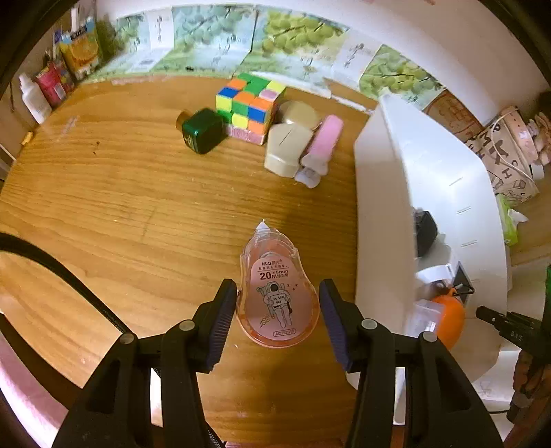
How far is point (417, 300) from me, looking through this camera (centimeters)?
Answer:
20.9 centimeters
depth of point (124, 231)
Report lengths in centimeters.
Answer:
17.0 centimeters
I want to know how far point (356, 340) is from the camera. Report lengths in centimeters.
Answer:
7.0 centimeters
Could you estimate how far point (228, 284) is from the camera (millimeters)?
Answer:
107 millimeters
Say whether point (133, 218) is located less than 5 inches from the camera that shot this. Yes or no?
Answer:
no
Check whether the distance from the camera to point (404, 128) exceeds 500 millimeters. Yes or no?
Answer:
no
